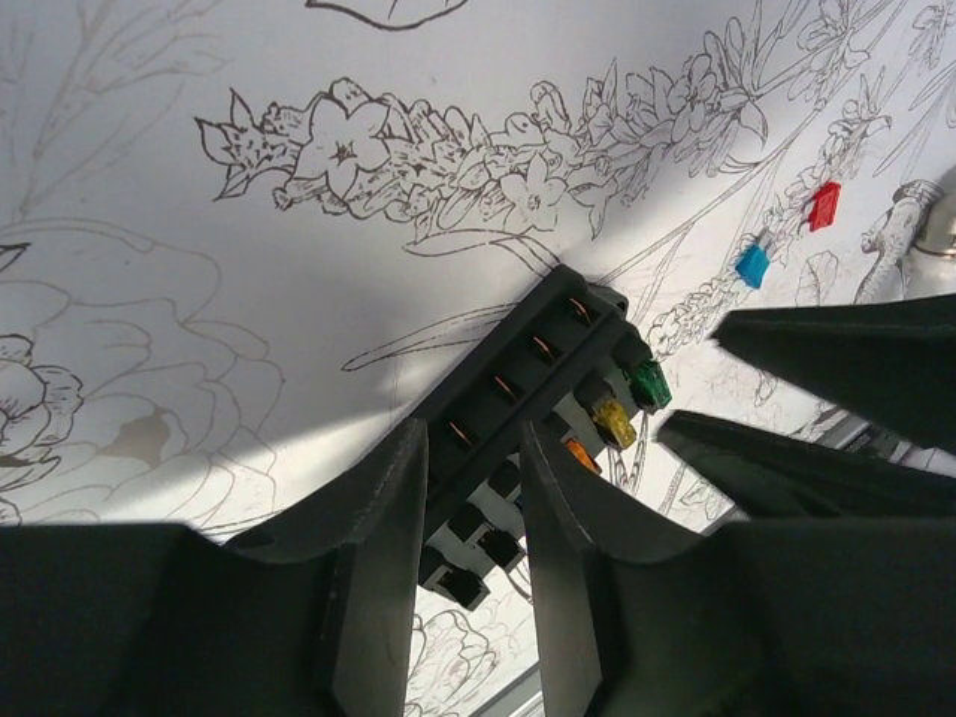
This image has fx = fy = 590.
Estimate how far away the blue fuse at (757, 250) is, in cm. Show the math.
Physical size ~ 2.1 cm
Endpoints: (745, 282), (765, 232)
Size in pixels = sqrt((765 - 745)**2 + (282 - 232)**2) = 54 px
Depth = focal length * physical size / size in pixels = 590 * 2.1 / 54 = 22.9 cm
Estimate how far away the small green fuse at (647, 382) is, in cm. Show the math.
Physical size ~ 1.4 cm
Endpoints: (640, 364), (658, 408)
Size in pixels = sqrt((658 - 640)**2 + (408 - 364)**2) = 48 px
Depth = focal length * physical size / size in pixels = 590 * 1.4 / 48 = 17.2 cm
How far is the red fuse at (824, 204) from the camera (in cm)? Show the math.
Physical size ~ 1.9 cm
Endpoints: (818, 229), (830, 183)
Size in pixels = sqrt((830 - 818)**2 + (229 - 183)**2) = 48 px
Depth = focal length * physical size / size in pixels = 590 * 1.9 / 48 = 23.4 cm
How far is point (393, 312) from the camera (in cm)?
14.3
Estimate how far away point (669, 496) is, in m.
0.299
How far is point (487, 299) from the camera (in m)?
0.159
